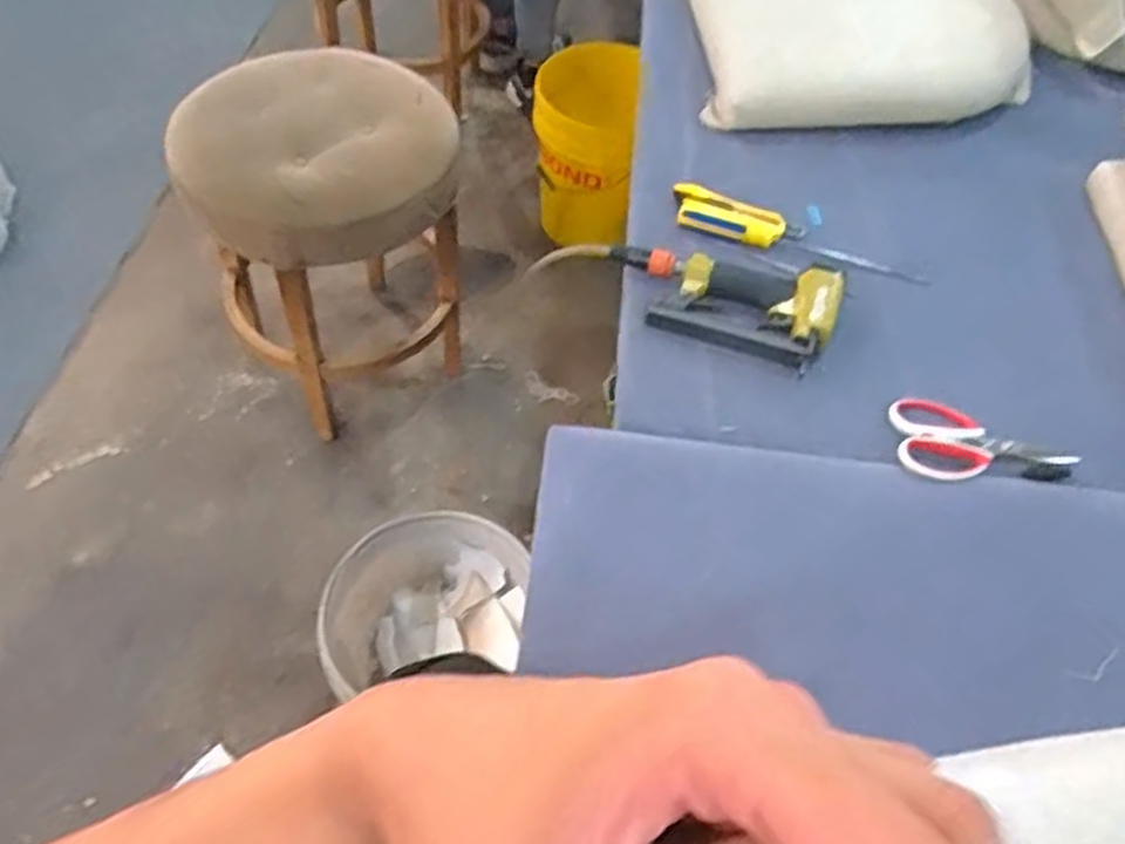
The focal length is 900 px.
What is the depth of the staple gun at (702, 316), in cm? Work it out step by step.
Opposite edges: (611, 258), (838, 315)
Actual span across the view ≈ 25.7 cm
Apparent span = √((838 - 611)² + (315 - 258)²) = 234 px
Distance = focal length · actual span / apparent span = 900 · 25.7 / 234 = 98.8 cm
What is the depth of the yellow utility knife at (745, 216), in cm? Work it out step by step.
Opposite edges: (672, 192), (803, 236)
Actual span across the view ≈ 16.3 cm
Apparent span = √((803 - 672)² + (236 - 192)²) = 138 px
Distance = focal length · actual span / apparent span = 900 · 16.3 / 138 = 106.3 cm
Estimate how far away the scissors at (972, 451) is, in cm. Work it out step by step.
Opposite edges: (889, 406), (1069, 476)
Actual span across the view ≈ 19.6 cm
Apparent span = √((1069 - 889)² + (476 - 406)²) = 193 px
Distance = focal length · actual span / apparent span = 900 · 19.6 / 193 = 91.4 cm
